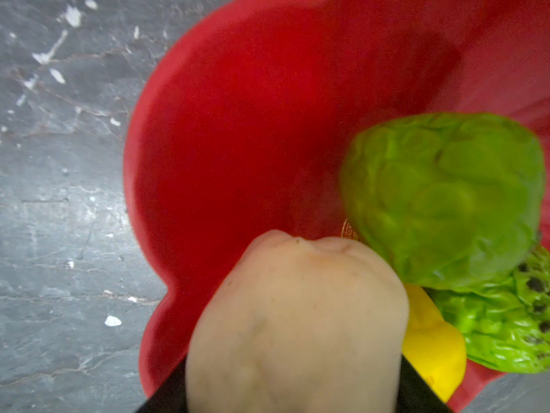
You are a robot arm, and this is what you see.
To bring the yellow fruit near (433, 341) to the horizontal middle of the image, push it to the left.
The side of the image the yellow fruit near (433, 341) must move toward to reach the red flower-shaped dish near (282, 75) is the left.
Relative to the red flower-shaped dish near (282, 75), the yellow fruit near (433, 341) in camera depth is farther.
